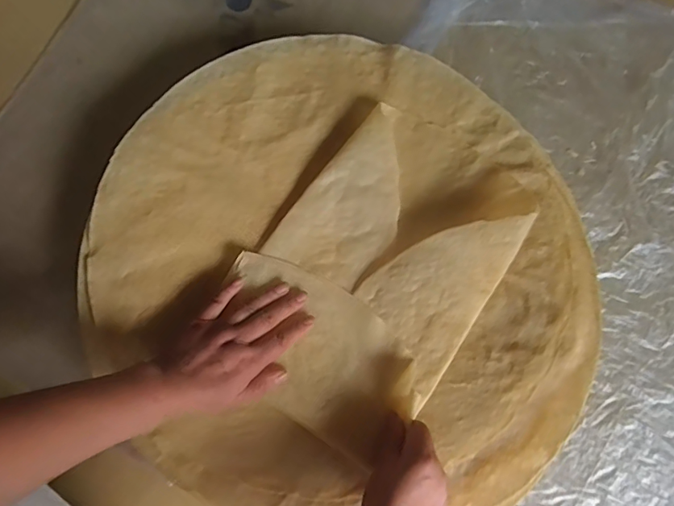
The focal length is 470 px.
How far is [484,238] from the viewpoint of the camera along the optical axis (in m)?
0.51

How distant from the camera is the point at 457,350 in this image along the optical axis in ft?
1.70

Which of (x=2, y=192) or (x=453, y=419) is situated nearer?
(x=453, y=419)

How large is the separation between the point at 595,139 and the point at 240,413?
0.56m

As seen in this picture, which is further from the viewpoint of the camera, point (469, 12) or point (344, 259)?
point (469, 12)

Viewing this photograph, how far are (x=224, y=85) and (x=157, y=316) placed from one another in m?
0.28

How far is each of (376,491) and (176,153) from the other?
41.8 centimetres

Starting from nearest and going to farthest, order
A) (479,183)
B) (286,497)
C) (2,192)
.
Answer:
(286,497) < (479,183) < (2,192)

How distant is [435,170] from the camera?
561 millimetres

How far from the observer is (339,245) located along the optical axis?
54.5cm

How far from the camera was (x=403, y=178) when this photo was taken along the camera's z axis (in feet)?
1.84

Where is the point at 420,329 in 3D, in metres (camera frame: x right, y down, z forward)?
(0.093, 0.085, 0.523)

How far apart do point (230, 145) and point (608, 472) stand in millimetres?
583

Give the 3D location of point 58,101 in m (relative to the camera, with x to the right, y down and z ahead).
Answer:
(-0.375, -0.204, 0.631)

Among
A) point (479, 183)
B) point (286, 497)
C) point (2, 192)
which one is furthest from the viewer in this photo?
point (2, 192)

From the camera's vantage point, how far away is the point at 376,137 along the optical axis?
530mm

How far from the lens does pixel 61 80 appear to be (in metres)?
0.63

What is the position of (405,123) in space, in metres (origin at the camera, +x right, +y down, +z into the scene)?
(0.083, -0.157, 0.569)

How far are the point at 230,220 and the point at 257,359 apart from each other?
16.7 cm

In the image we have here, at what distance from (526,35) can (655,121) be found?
20.5cm

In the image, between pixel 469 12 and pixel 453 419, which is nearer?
pixel 453 419

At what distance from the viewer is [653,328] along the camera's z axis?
1.895 ft

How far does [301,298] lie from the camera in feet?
1.71
